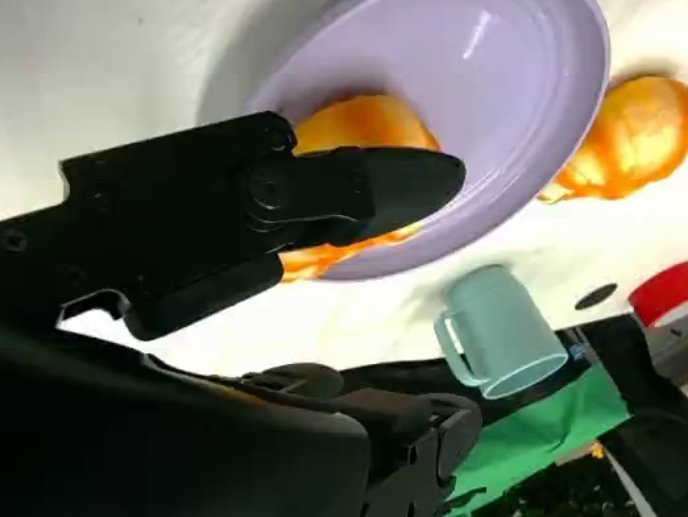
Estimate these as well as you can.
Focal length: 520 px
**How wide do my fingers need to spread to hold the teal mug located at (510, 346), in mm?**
89 millimeters

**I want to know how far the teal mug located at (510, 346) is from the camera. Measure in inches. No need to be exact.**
16 inches

